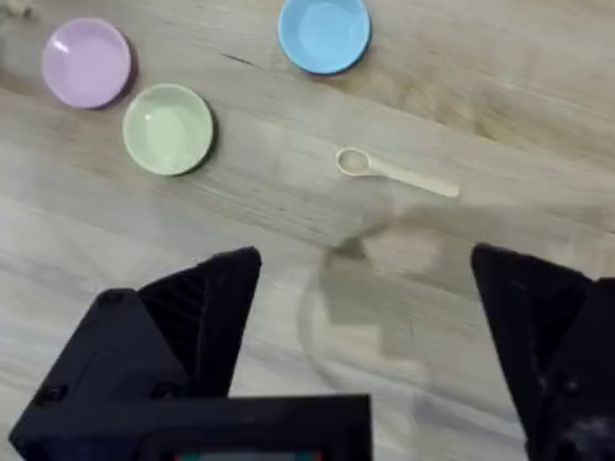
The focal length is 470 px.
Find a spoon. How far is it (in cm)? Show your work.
Pixel: (393, 173)
Endpoints: (334, 157), (458, 185)
Size in pixels = √((458 − 334)² + (185 − 157)²) = 127 px
Actual size ≈ 11.0 cm
Distance = focal length × actual size ÷ size in pixels = 470 × 11.0 ÷ 127 = 40.7 cm
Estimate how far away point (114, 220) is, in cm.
42.0
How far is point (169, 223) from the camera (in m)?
0.417
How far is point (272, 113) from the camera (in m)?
0.414
